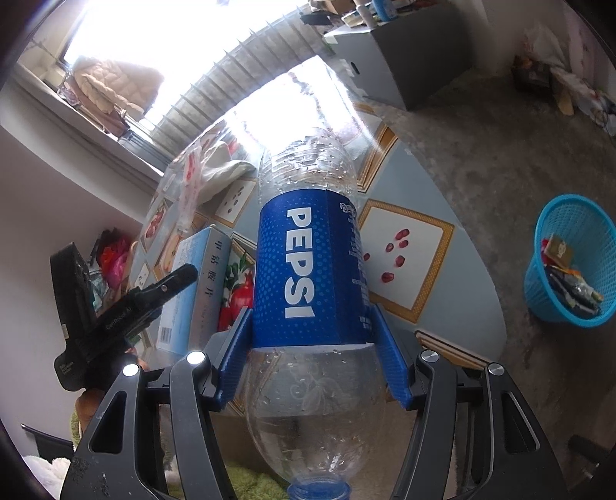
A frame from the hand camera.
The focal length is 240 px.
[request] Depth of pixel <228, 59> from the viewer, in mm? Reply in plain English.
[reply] In camera coordinates, pixel <228, 59> has a depth of 1451mm.
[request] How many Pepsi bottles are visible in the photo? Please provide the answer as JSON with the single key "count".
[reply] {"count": 1}
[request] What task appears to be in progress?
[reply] Gripping a plastic bottle
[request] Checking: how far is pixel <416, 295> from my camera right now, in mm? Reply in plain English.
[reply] The camera sees pixel <416, 295> at a depth of 134mm.
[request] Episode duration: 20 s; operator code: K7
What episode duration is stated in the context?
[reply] The stated episode duration is 20 s.
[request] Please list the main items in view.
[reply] Bottle, table, blue-and-white box, basket, gripper
